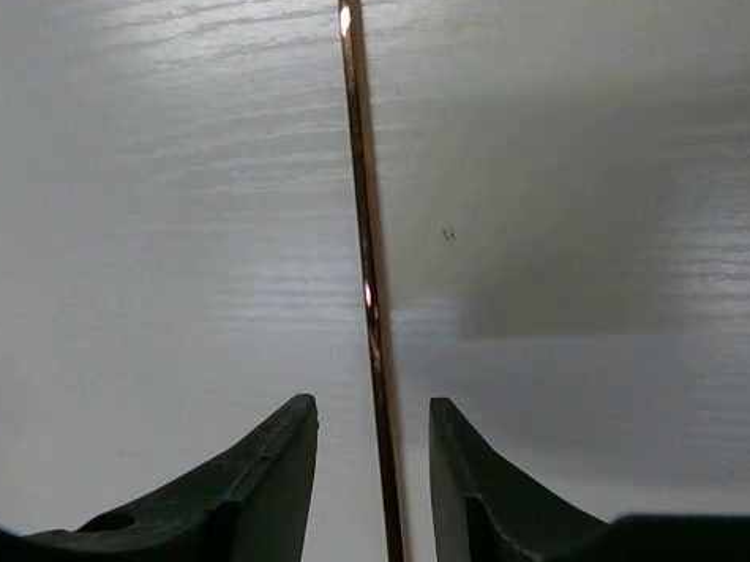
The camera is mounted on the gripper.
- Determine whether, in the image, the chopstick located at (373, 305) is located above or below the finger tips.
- above
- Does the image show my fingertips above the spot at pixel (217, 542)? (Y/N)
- Y
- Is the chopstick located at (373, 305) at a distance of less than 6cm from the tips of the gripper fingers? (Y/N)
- Y
